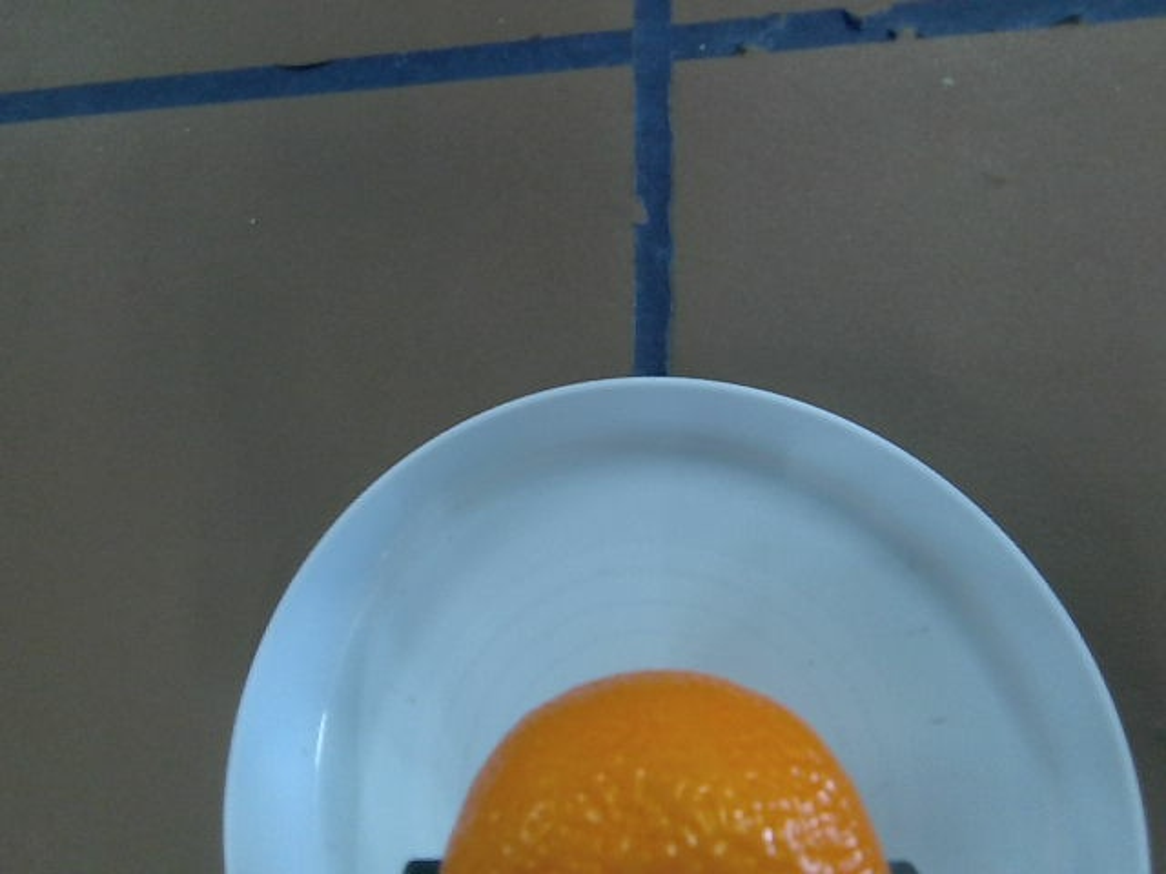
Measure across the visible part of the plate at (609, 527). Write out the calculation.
True size ≈ 17.0 cm
Edge pixels: (268, 626), (1073, 626)
Apparent size = 1073 - 268 = 805 px
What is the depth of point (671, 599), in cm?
19.4
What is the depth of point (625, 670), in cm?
19.4
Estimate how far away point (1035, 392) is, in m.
0.19
